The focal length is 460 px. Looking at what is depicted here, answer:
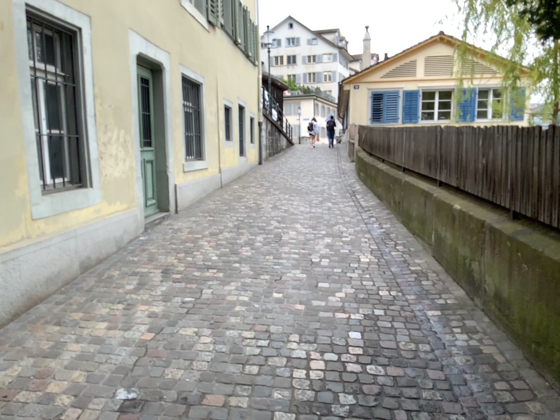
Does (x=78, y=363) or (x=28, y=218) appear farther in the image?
(x=28, y=218)

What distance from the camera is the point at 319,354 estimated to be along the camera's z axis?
2.85m

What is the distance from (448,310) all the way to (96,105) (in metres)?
3.58

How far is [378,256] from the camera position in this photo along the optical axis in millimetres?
4914

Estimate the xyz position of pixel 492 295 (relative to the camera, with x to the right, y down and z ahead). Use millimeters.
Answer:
(1527, 599, 3246)

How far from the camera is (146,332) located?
3.06 m

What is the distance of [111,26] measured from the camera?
4707 mm

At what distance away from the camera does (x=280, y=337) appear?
306cm

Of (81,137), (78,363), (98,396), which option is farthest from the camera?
(81,137)

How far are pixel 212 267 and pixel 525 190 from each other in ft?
9.06

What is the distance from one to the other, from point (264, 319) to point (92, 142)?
2.38m

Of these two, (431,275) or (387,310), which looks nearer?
(387,310)

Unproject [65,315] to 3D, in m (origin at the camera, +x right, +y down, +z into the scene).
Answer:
(-1.49, 0.75, 3.28)

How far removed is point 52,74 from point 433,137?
3.68 m

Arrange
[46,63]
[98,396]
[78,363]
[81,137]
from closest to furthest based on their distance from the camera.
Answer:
1. [98,396]
2. [78,363]
3. [46,63]
4. [81,137]

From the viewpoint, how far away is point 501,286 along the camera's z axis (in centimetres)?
310

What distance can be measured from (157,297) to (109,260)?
1.16 metres

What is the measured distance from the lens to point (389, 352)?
291cm

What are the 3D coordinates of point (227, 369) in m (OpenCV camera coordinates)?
(-0.28, 0.92, 2.65)

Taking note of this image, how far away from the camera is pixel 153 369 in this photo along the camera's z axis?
2.62 meters

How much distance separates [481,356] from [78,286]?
121 inches

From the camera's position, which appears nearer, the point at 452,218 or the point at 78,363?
the point at 78,363

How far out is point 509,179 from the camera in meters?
3.14
